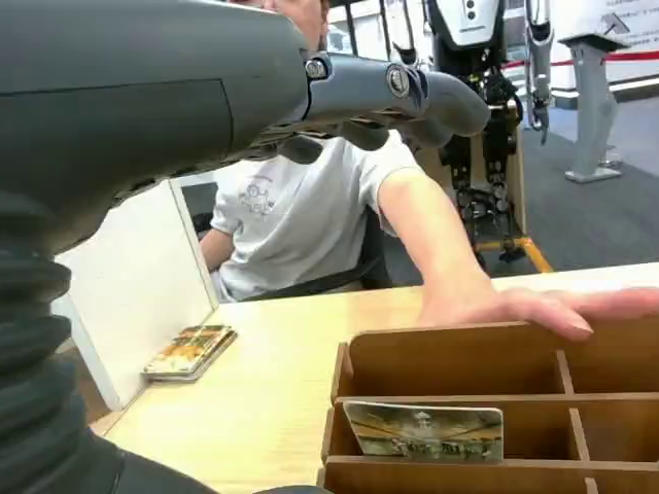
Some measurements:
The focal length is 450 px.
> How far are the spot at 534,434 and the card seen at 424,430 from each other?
The distance is about 5.6 centimeters.
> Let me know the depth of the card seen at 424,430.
Depth: 14.8 centimeters.
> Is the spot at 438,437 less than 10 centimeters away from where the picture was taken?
no
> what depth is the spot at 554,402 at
It's 16.2 centimeters away.
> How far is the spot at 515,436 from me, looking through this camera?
Approximately 17.4 centimeters.
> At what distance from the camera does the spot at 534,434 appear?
Around 17.1 centimeters.
